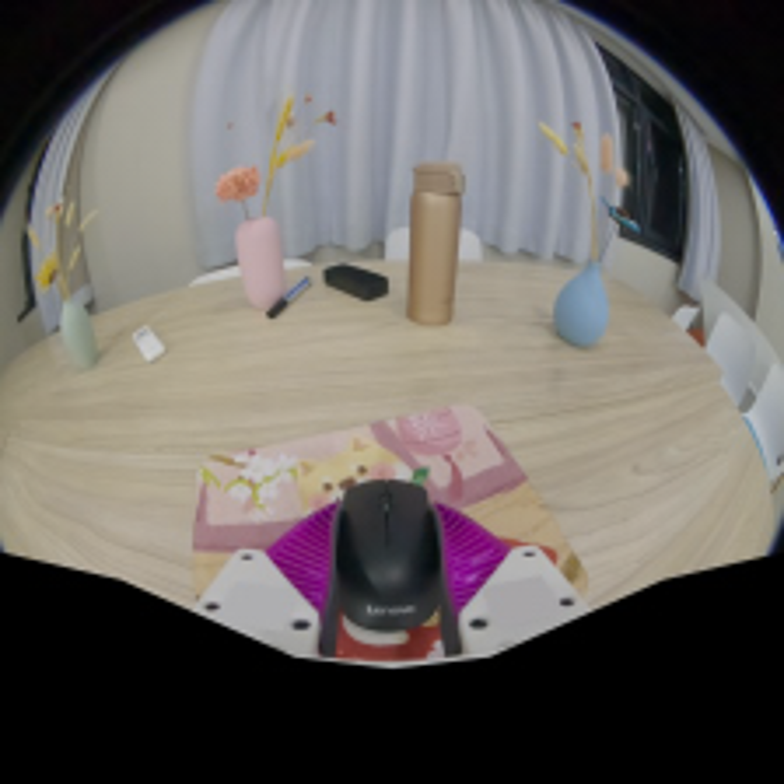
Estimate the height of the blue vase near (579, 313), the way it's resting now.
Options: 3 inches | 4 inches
4 inches
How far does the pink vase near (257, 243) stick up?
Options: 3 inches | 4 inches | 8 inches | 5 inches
5 inches
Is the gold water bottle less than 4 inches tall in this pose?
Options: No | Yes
No
